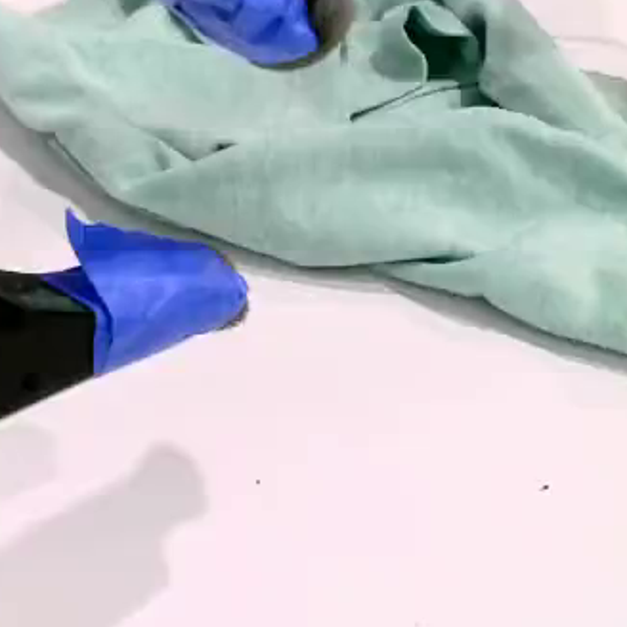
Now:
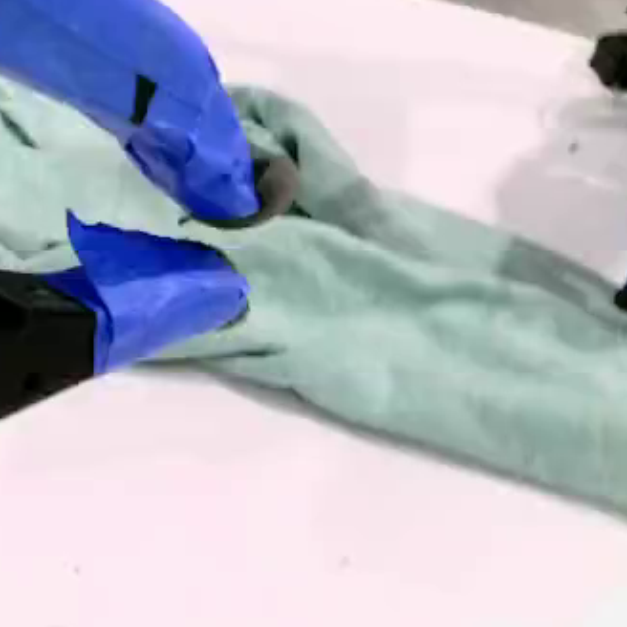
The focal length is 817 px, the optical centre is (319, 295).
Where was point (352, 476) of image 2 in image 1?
[554, 396]
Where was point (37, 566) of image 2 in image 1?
[219, 475]
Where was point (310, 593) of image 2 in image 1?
[510, 522]
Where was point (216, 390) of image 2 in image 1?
[395, 300]
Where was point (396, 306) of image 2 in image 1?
[603, 204]
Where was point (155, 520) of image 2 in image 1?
[337, 434]
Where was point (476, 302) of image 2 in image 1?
out of view
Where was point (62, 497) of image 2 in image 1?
[241, 406]
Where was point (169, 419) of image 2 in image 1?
[346, 328]
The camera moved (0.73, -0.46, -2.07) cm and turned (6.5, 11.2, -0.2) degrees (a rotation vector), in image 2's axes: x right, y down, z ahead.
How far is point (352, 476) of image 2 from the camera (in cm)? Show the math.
Same point in image 1: (554, 396)
Lens distortion: too large to triangulate
Estimated depth ~ 20.1 cm
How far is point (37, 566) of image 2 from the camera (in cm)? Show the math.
Same point in image 1: (219, 475)
Lens distortion: too large to triangulate
Estimated depth ~ 16.7 cm
